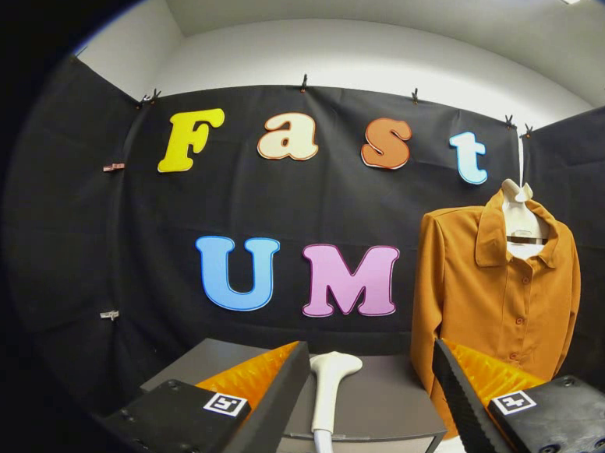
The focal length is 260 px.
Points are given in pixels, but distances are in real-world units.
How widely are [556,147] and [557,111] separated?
0.89m

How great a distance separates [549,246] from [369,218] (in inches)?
25.81

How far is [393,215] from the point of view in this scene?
0.94 metres

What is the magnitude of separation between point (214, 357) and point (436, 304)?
1.673 feet

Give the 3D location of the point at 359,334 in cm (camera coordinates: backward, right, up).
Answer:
(-89.5, 19.8, -48.3)

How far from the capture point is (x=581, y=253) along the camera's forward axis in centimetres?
53.2

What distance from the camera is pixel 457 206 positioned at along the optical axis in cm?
93.3

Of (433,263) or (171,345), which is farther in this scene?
(171,345)

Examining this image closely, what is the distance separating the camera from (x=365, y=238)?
0.93m

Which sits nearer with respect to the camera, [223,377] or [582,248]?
[223,377]

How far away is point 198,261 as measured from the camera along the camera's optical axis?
911 millimetres

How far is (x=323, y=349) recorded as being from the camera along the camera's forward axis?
2.912 ft

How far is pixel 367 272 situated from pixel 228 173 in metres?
0.69

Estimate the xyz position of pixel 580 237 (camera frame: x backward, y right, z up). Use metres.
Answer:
(-0.547, 1.062, -0.033)

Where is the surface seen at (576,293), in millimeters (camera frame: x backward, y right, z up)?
(-313, 623, -182)

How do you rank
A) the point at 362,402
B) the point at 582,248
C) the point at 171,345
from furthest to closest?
the point at 171,345, the point at 582,248, the point at 362,402

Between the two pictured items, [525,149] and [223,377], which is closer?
[223,377]

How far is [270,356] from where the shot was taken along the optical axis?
0.413 feet

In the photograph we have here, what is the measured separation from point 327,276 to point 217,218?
18.74 inches

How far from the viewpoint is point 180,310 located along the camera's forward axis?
0.89 metres

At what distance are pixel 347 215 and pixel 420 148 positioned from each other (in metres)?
0.47

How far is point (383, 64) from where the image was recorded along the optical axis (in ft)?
3.39

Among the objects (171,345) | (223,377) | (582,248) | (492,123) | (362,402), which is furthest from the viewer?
(492,123)
